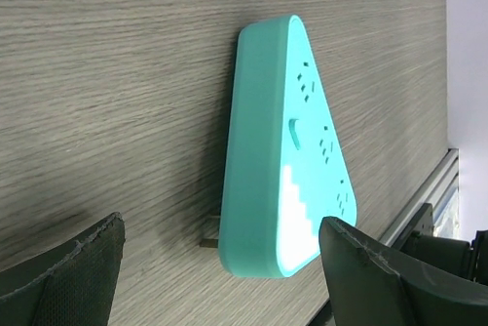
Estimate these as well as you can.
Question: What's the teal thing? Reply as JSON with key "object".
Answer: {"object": "triangular socket"}

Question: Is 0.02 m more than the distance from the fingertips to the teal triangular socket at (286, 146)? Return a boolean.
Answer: false

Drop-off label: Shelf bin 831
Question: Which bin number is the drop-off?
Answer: Bin 831

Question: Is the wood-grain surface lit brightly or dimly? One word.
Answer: Dimly

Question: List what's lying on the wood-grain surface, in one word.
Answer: Socket

